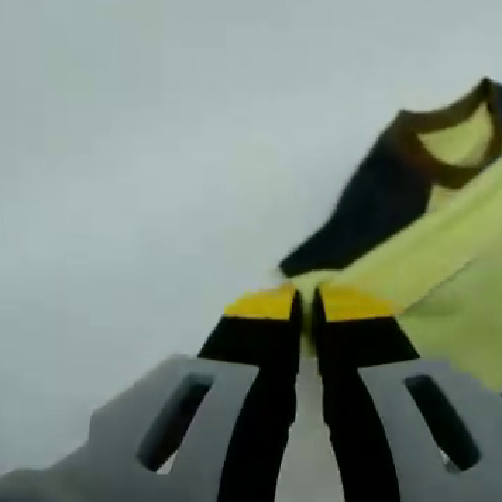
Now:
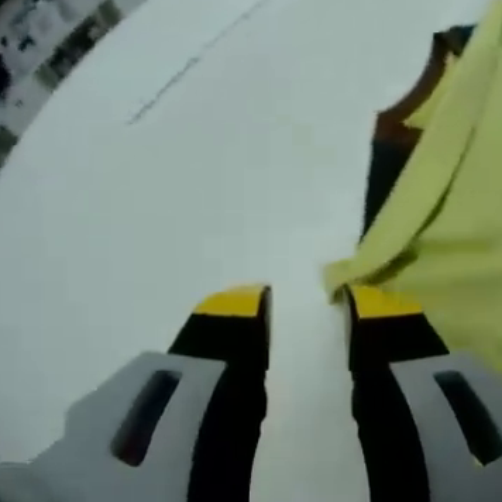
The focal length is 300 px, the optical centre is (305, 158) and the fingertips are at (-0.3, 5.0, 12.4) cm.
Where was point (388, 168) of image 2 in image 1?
[382, 176]
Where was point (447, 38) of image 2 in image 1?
[491, 89]
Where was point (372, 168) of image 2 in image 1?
[365, 162]
